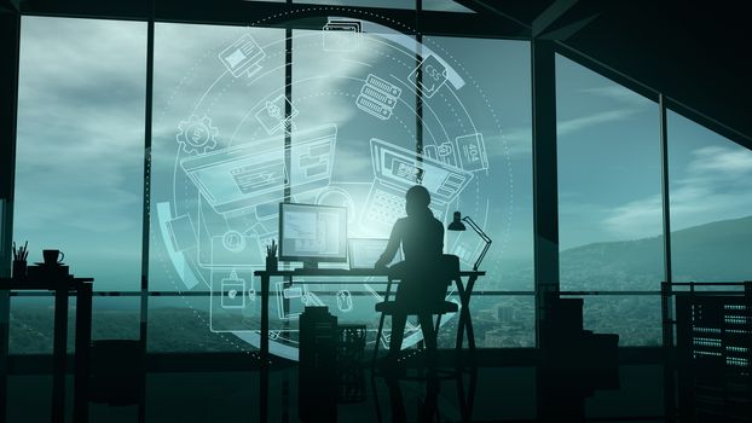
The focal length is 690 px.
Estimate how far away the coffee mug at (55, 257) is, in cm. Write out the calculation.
Edges: (42, 257), (64, 257)
True size ≈ 11.0 cm
Size in the image = 64 - 42 = 22 px
Depth = focal length · true size / size in the image = 690 · 11.0 / 22 = 345.0 cm
